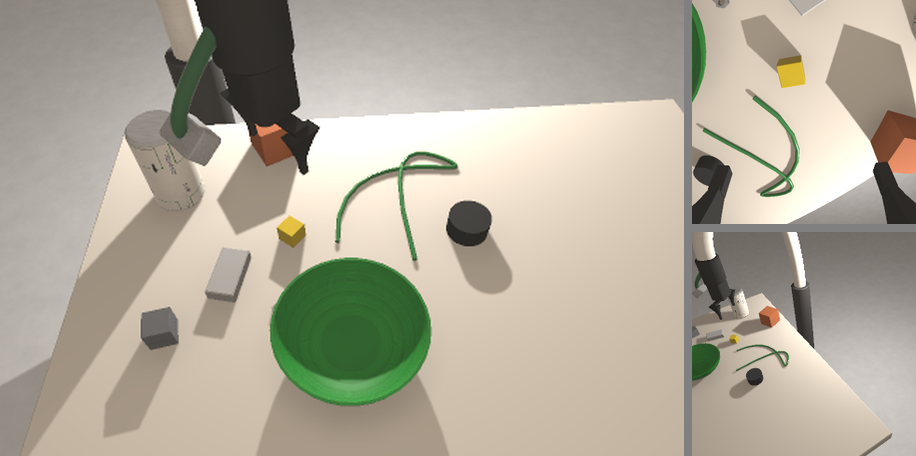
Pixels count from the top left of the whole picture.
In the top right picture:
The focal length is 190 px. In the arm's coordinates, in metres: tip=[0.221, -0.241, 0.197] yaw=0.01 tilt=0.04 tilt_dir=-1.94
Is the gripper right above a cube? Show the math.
Cube: at (791, 72)
Where the gripper would land: (802, 82)
Offset right in the picture ≈ -0.011 m
Offset up in the picture ≈ 0.012 m
Picture right, in the arm's axes = (cos(yaw), sin(yaw)) = (cos(0.01), sin(0.01)) = (1.000, 0.010)
Picture up, in the arm's axes = (-sin(yaw), cos(yaw)) = (-0.010, 1.000)
Move = offset right · picture right + offset up · picture up = -0.011 · (1.000, 0.010) + 0.012 · (-0.010, 1.000) = (-0.011, 0.012) m
New position = tip + move = (0.221, -0.241) + (-0.011, 0.012) = (0.210, -0.229) m
Length of the move = √((-0.011)² + 0.012²) = 0.016 m
Lined up (within 0.02 m)? 0.016 < 0.02, so yes
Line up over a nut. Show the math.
Nut: at (720, 5)
Where the gripper would land: (802, 82)
Offset right in the picture ≈ -0.081 m
Offset up in the picture ≈ 0.083 m
Picture right, in the arm's axes = (cos(yaw), sin(yaw)) = (cos(0.01), sin(0.01)) = (1.000, 0.010)
Picture up, in the arm's axes = (-sin(yaw), cos(yaw)) = (-0.010, 1.000)
Move = offset right · picture right + offset up · picture up = -0.081 · (1.000, 0.010) + 0.083 · (-0.010, 1.000) = (-0.082, 0.082) m
New position = tip + move = (0.221, -0.241) + (-0.082, 0.082) = (0.139, -0.159) m
Length of the move = √((-0.082)² + 0.082²) = 0.116 m
Lined up already (within 0.02 m)? 0.116 ≥ 0.02, so no
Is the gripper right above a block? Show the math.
Block: at (901, 143)
Where the gripper would land: (802, 82)
Offset right in the picture ≈ 0.110 m
Offset up in the picture ≈ -0.055 m
Picture right, in the arm's axes = (cos(yaw), sin(yaw)) = (cos(0.01), sin(0.01)) = (1.000, 0.010)
Picture up, in the arm's axes = (-sin(yaw), cos(yaw)) = (-0.010, 1.000)
Move = offset right · picture right + offset up · picture up = 0.110 · (1.000, 0.010) + (-0.055) · (-0.010, 1.000) = (0.111, -0.054) m
New position = tip + move = (0.221, -0.241) + (0.111, -0.054) = (0.332, -0.295) m
Length of the move = √(0.111² + (-0.054)²) = 0.123 m
Lined up (within 0.02 m)? 0.123 ≥ 0.02, so no
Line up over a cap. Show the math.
Cap: at (706, 169)
Where the gripper would land: (802, 82)
Offset right in the picture ≈ -0.152 m
Offset up in the picture ≈ -0.134 m
Picture right, in the arm's axes = (cos(yaw), sin(yaw)) = (cos(0.01), sin(0.01)) = (1.000, 0.010)
Picture up, in the arm's axes = (-sin(yaw), cos(yaw)) = (-0.010, 1.000)
Move = offset right · picture right + offset up · picture up = -0.152 · (1.000, 0.010) + (-0.134) · (-0.010, 1.000) = (-0.151, -0.136) m
New position = tip + move = (0.221, -0.241) + (-0.151, -0.136) = (0.070, -0.377) m
Length of the move = √((-0.151)² + (-0.136)²) = 0.203 m
Lined up already (within 0.02 m)? 0.203 ≥ 0.02, so no
